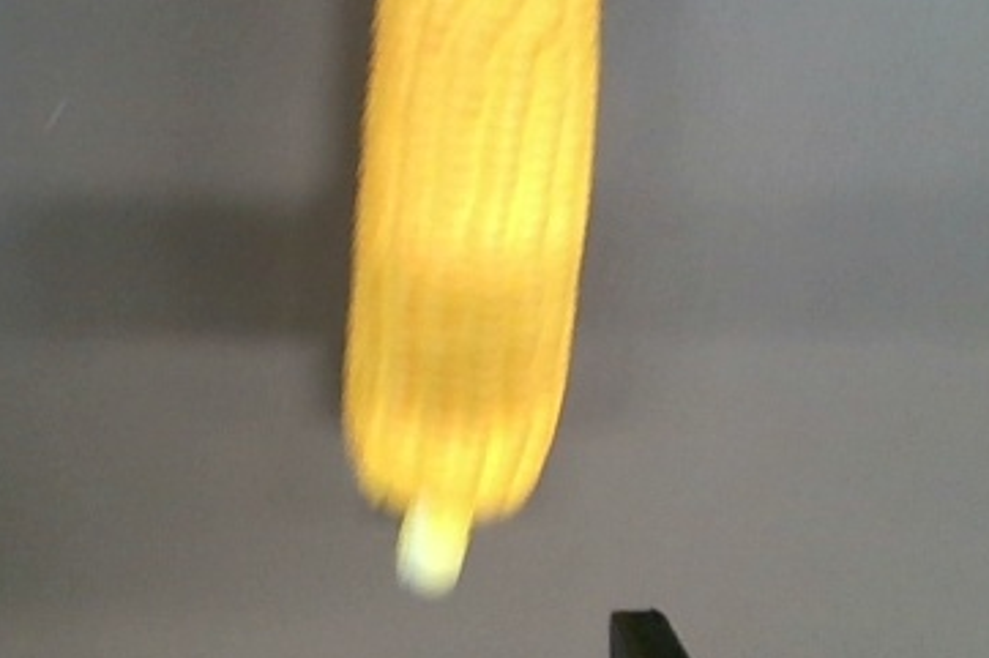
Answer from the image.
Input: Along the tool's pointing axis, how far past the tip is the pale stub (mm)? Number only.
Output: 85
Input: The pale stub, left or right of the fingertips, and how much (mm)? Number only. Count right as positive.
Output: +26
